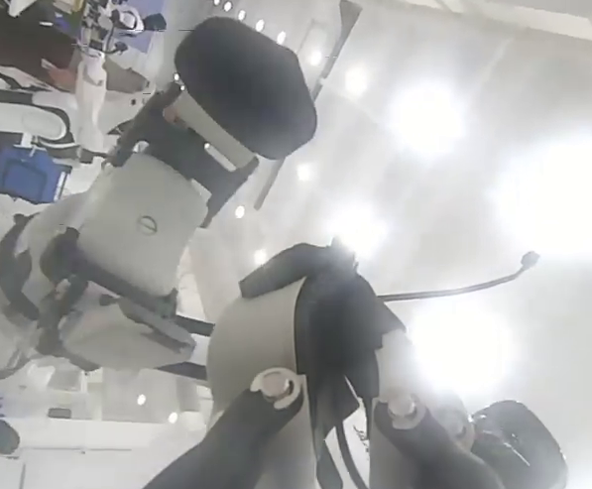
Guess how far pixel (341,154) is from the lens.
around 6.235m
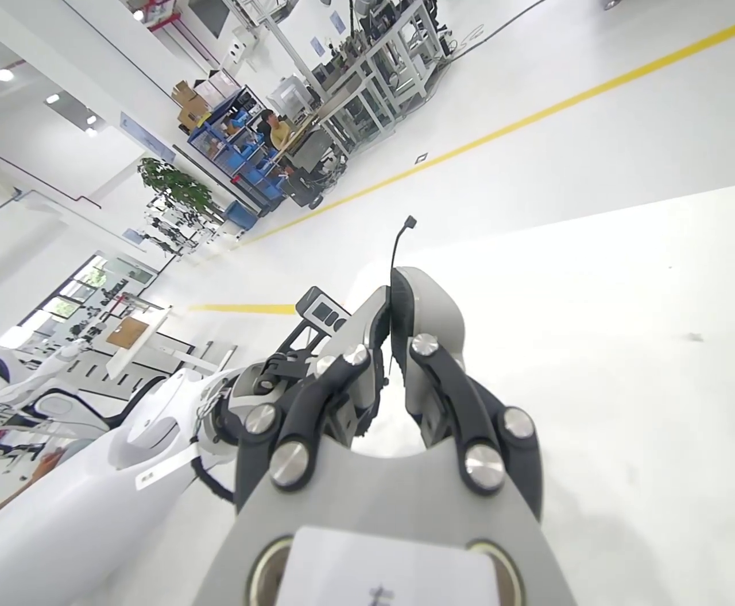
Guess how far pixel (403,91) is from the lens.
around 3.388m
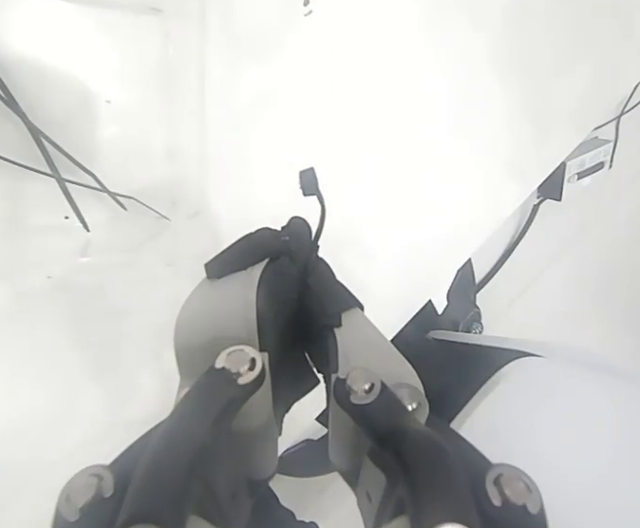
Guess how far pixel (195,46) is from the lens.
around 0.181m
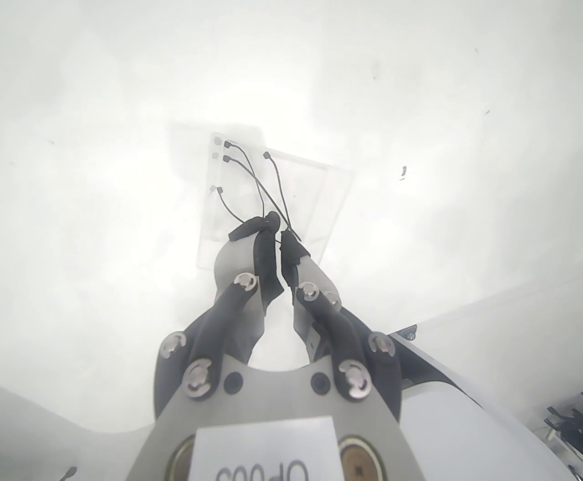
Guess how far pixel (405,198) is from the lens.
around 0.192m
